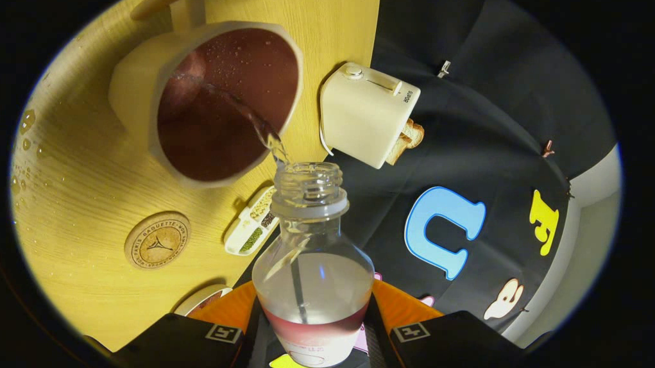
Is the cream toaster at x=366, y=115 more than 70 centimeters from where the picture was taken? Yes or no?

no

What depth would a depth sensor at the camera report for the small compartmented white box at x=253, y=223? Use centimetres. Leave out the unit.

34.1

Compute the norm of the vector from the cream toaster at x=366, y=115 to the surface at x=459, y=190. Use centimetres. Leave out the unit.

53.7

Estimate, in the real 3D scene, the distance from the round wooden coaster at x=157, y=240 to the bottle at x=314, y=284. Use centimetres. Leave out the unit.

19.5

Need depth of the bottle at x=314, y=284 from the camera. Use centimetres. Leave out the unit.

8.0

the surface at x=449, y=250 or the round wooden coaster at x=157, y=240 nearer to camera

round wooden coaster at x=157, y=240

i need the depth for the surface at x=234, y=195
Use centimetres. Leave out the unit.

29.3

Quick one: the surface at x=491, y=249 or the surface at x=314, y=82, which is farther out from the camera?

surface at x=491, y=249

